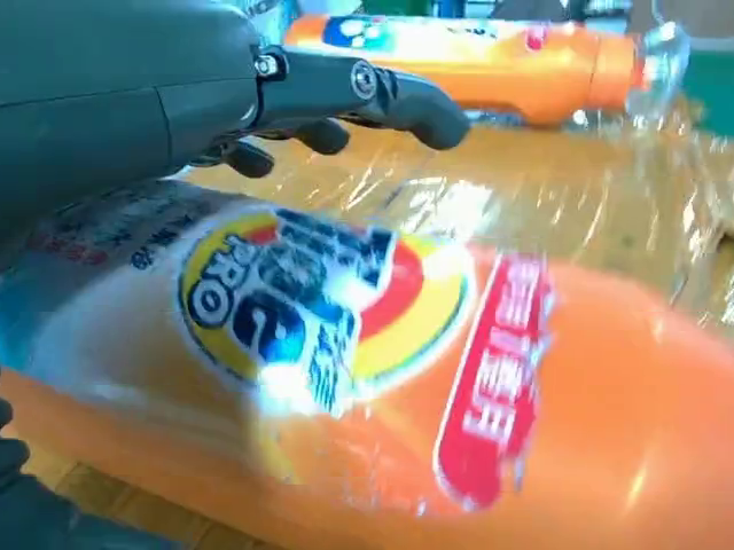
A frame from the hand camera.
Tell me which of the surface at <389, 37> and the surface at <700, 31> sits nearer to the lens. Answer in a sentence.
That would be the surface at <389, 37>.
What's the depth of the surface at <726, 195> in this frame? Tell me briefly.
Depth: 0.292 m.
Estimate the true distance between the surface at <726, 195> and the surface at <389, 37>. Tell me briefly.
0.267 m
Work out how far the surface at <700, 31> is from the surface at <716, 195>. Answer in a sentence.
That's roughly 0.404 m.
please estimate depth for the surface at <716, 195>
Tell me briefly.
Looks like 0.293 m.
